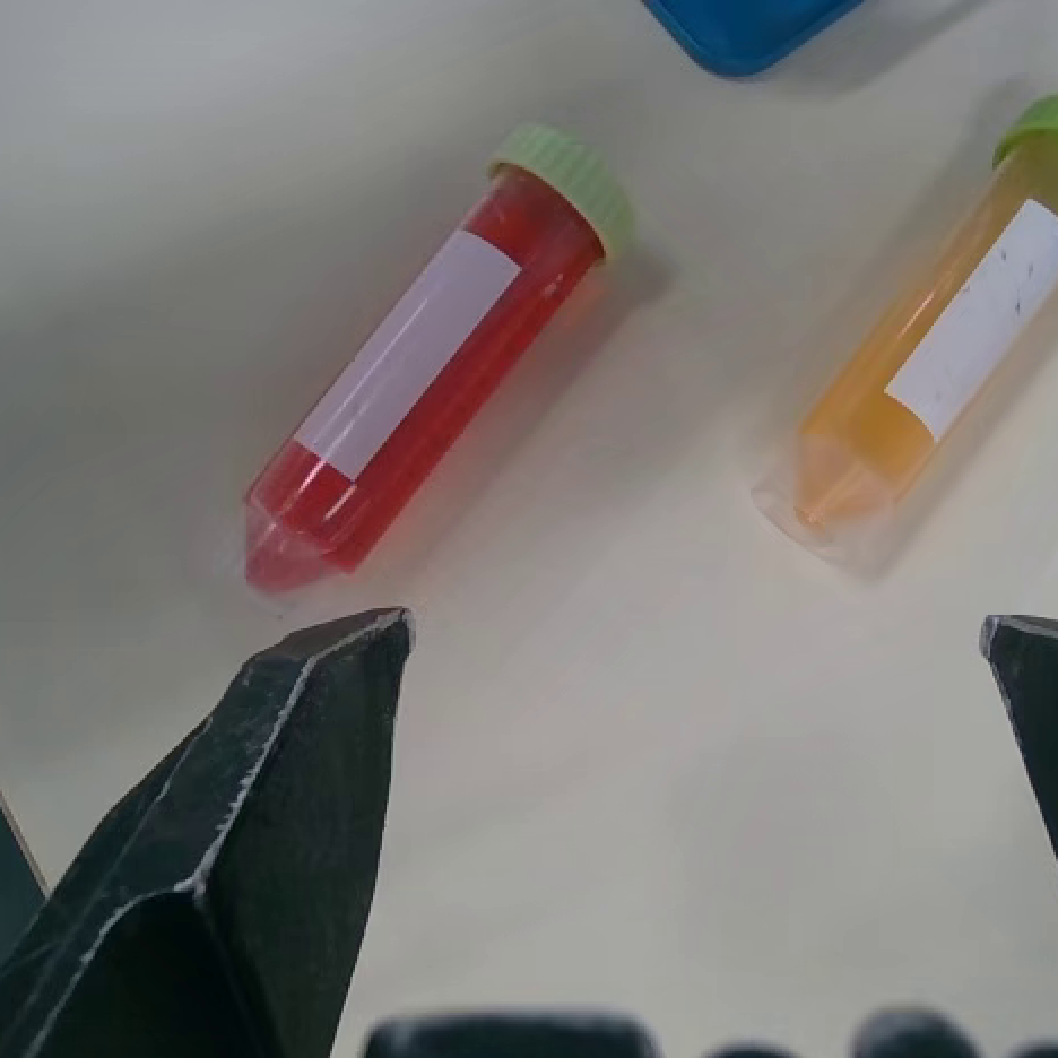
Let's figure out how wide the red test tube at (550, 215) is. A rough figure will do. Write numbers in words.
three centimetres
